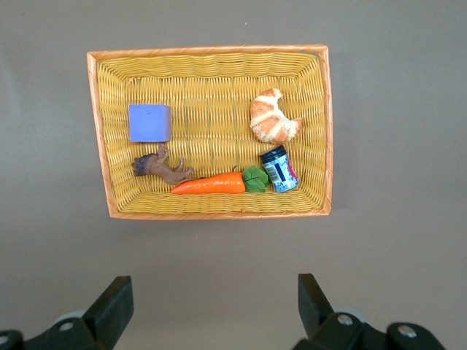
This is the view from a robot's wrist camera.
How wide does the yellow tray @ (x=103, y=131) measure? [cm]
39.4
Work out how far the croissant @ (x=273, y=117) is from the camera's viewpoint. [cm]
48.8
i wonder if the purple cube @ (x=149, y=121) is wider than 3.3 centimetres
yes
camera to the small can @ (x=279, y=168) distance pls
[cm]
49.6
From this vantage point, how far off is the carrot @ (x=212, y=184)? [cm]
52.0
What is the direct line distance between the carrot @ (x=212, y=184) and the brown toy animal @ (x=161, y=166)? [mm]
99
